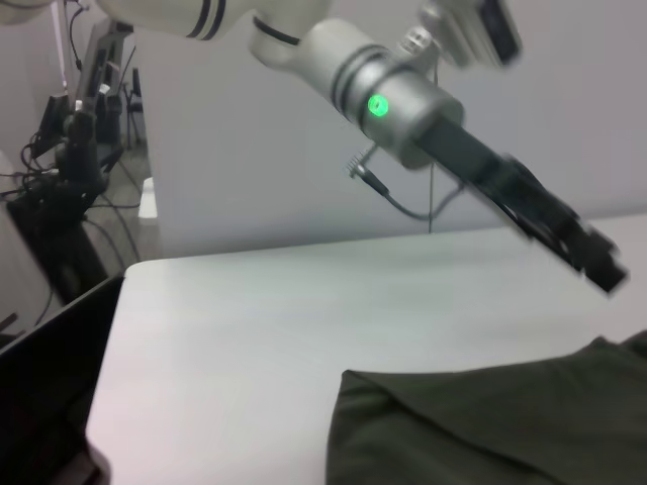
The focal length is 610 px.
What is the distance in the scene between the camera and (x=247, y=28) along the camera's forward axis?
77.9cm

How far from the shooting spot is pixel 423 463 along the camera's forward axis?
1.375 feet

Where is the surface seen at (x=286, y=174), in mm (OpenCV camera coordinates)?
(-61, -98, 860)

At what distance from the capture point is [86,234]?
189.7 cm

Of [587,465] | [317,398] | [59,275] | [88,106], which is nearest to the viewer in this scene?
[587,465]

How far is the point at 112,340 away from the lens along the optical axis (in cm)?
62.4

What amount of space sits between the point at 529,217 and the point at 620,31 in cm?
57.1

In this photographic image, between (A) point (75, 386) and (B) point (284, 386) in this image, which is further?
(A) point (75, 386)

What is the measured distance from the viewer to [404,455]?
42.8 centimetres

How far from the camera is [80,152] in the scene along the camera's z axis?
1488 millimetres

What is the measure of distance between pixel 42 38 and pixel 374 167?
3.264 metres

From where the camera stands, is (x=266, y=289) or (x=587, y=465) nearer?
(x=587, y=465)

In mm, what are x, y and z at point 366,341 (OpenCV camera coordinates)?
(36, 96, 605)

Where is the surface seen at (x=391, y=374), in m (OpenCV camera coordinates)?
(0.052, 0.110, 0.515)

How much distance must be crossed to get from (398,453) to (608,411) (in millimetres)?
169

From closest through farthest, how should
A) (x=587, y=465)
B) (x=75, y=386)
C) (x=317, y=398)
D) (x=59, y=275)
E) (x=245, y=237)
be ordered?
1. (x=587, y=465)
2. (x=317, y=398)
3. (x=75, y=386)
4. (x=245, y=237)
5. (x=59, y=275)

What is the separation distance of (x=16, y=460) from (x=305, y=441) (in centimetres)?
36.3

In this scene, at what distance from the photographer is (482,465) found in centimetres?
41.4

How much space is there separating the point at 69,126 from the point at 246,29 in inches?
33.11

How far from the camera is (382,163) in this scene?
0.879 metres

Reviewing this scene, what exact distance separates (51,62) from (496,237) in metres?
3.369

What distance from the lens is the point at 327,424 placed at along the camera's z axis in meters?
0.479
